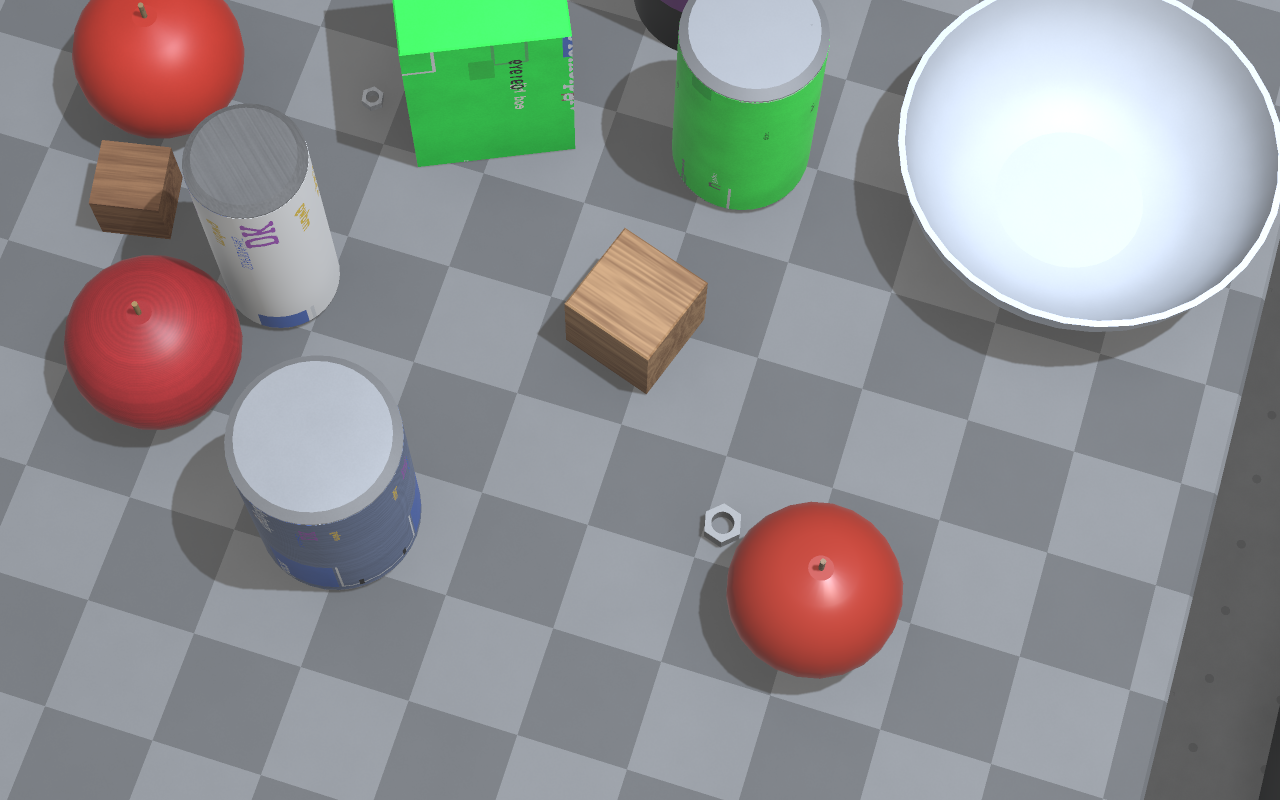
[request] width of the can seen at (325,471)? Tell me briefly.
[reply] Roughly 7cm.
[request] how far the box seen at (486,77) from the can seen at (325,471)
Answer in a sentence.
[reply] I'd say 20cm.
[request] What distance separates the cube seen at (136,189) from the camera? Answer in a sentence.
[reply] That's 110cm.
